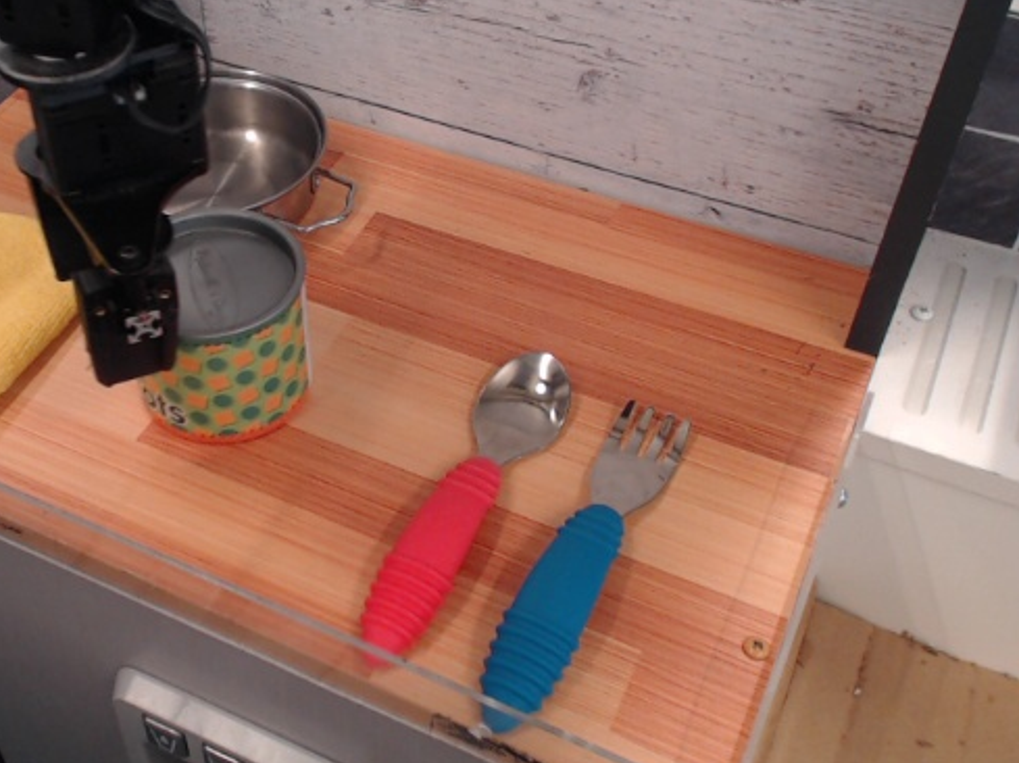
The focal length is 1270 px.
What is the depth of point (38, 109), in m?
0.357
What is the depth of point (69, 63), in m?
0.344
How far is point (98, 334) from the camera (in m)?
0.378
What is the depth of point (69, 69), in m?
0.342
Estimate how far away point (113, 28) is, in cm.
35.3
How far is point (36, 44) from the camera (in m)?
0.343
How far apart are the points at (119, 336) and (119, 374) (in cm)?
2.7
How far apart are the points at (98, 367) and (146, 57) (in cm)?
9.9
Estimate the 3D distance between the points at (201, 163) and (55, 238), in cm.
7.7
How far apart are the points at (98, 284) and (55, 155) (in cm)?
3.9
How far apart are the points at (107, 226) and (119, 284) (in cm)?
1.7
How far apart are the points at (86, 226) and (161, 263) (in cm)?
2.5
